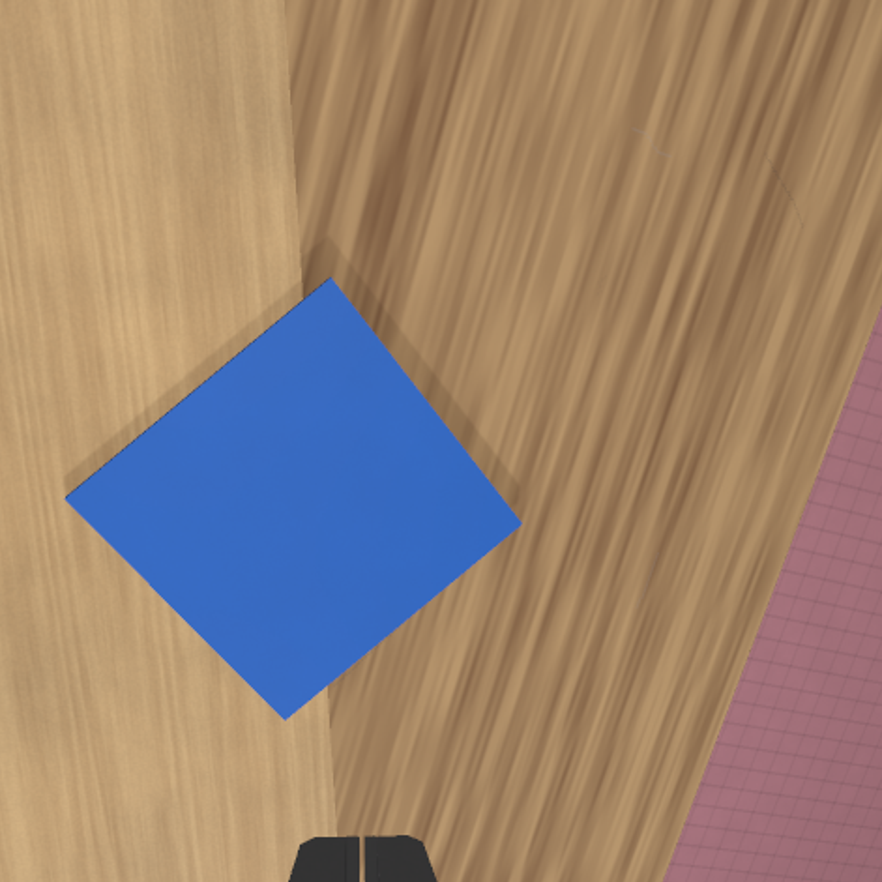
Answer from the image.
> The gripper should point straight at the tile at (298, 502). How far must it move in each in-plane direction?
1.3 centimeters to the left / 2.3 centimeters up
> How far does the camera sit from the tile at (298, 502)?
18.5 centimeters
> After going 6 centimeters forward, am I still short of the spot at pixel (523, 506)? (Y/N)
Y
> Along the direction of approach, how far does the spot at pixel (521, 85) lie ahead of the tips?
9.9 centimeters
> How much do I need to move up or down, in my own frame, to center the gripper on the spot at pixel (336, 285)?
7.2 centimeters up
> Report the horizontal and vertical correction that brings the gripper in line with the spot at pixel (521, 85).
3.7 centimeters to the right / 11.4 centimeters up
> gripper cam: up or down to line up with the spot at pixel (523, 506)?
Up
